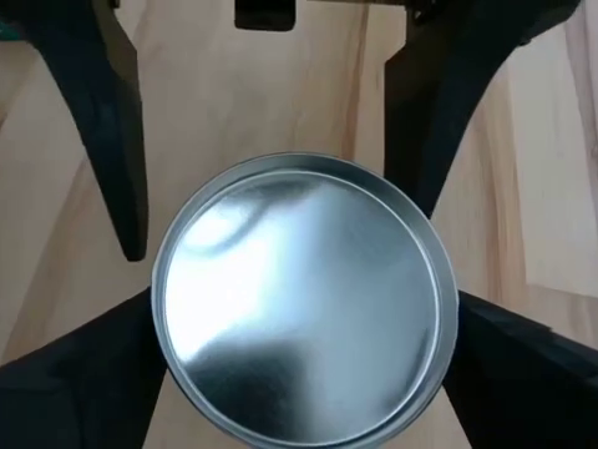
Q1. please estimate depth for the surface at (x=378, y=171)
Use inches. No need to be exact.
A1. 9 in, roughly.

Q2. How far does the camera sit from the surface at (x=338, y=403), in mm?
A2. The surface at (x=338, y=403) sits about 80 mm away.

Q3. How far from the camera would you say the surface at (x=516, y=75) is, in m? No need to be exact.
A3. Looks like 0.27 m.

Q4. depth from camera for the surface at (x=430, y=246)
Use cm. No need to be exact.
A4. Around 9 cm.

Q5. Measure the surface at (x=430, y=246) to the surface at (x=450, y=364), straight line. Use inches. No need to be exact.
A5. About 1 in.

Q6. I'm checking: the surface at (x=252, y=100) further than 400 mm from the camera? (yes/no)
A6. No

